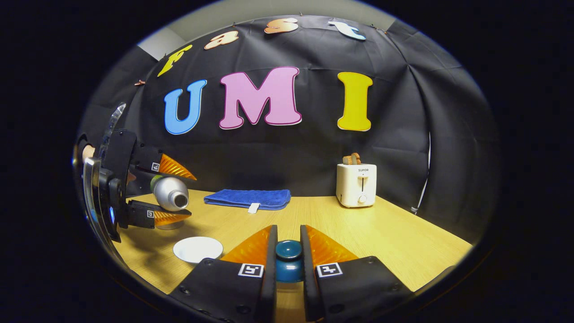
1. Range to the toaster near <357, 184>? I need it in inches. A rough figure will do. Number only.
18
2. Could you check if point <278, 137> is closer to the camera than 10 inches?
No.
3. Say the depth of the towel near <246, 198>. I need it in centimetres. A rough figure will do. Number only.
59
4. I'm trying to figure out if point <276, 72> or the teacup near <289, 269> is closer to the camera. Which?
teacup near <289, 269>
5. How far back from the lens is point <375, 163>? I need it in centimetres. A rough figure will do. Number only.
57
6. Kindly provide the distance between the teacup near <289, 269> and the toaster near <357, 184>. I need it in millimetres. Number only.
440
